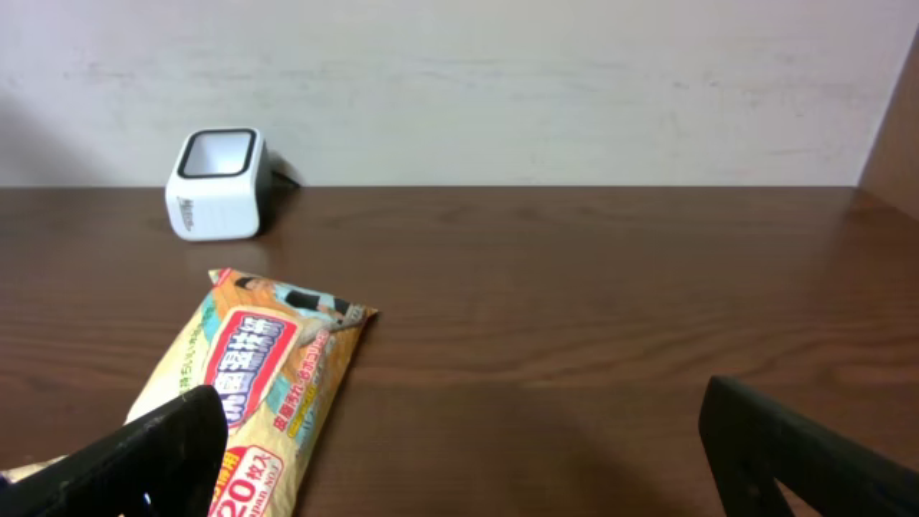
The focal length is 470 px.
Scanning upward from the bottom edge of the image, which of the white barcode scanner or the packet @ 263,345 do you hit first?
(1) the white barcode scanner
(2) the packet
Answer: 2
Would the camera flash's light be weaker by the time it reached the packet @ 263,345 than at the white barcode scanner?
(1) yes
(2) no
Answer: 2
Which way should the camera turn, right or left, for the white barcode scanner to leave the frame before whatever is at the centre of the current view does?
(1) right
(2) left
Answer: 1
